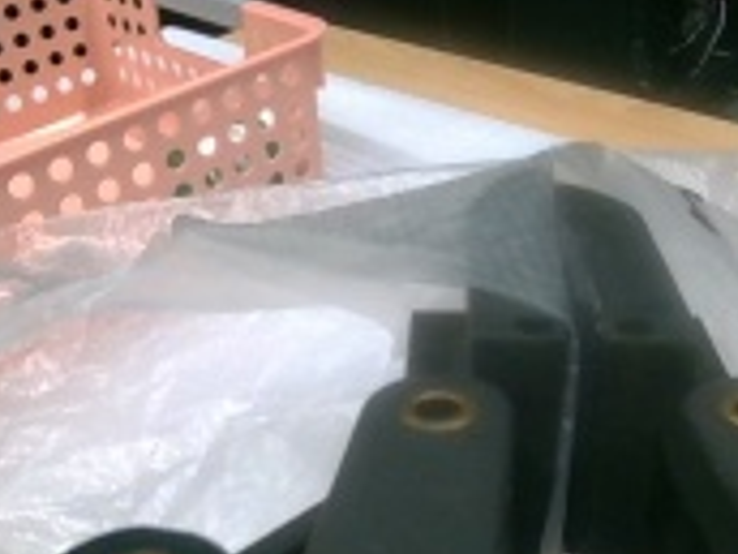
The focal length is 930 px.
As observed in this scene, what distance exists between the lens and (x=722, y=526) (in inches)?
2.46

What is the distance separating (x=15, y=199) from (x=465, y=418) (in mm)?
293

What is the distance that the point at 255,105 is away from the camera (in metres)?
0.388

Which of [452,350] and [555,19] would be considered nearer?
[452,350]

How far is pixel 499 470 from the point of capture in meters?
0.066

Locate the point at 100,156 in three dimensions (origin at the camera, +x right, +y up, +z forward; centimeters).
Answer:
(-9.6, 4.4, 34.9)

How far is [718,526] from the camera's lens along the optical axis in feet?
0.207

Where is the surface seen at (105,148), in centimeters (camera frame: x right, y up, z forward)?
(-9.5, 4.7, 34.9)

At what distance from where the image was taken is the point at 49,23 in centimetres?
52.3

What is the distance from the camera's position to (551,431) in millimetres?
81

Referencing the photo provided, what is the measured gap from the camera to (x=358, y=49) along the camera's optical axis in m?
0.631

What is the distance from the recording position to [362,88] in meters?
0.554

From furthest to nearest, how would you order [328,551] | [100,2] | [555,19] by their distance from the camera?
[555,19]
[100,2]
[328,551]

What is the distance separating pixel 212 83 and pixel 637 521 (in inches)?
12.48

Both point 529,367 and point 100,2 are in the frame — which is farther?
point 100,2

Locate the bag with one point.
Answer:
(508, 225)

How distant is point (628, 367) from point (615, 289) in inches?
0.43

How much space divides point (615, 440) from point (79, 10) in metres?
0.512
